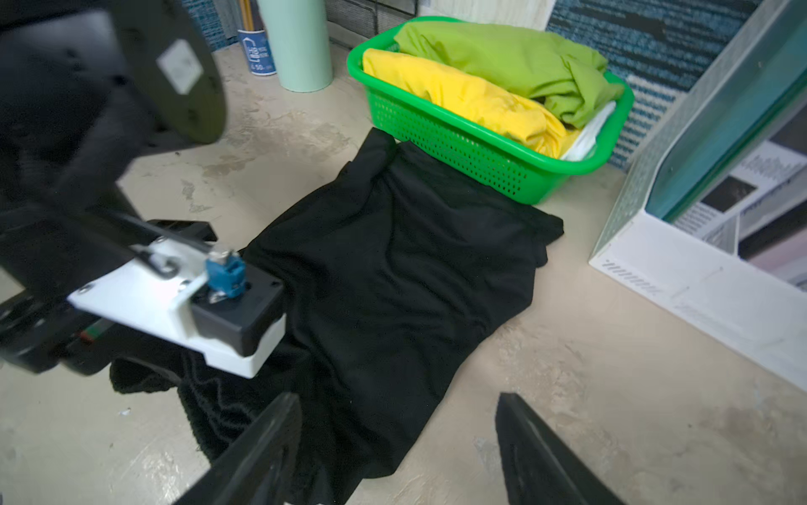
Viewed through the wrist-mounted camera, the lime-green cloth at x=531, y=62 is displaced vertically from the gripper's boresight by 128 mm up.
I need to move sideways to line up with the lime-green cloth at x=531, y=62, and the move is 168 mm to the right.
To be level with the yellow cloth at x=514, y=116, the gripper must still advance 298 mm.
From the fingertips, the distance to the black fabric at x=404, y=255 comes to 252 mm.
Aiming the tool tip at the yellow cloth at x=514, y=116 without moving forward requires 131 mm to the right and 71 mm up.
Using the gripper's own axes, the move from the fingertips to the green tray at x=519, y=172 is 149 mm to the right, 10 mm up and 300 mm forward.
